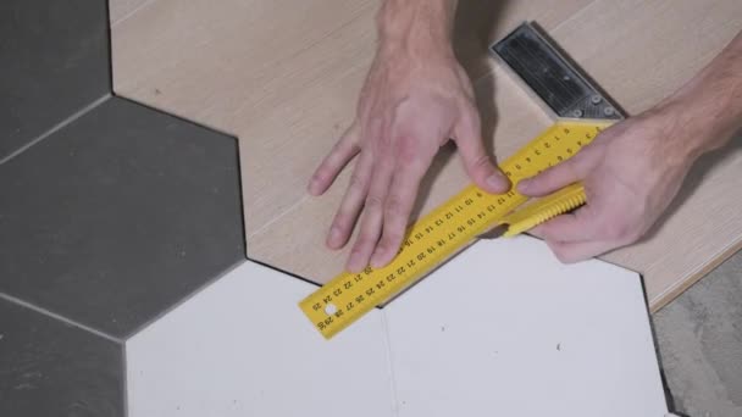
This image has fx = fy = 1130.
### The surface at (532,46) or the surface at (613,179): which one is nearer the camera?
That's the surface at (613,179).

### Depth reading at the yellow ruler?
Roughly 91.2 centimeters from the viewpoint.

### Work out how far the surface at (593,172) is from the camera's viewpoint.
I'd estimate 84.6 centimeters.

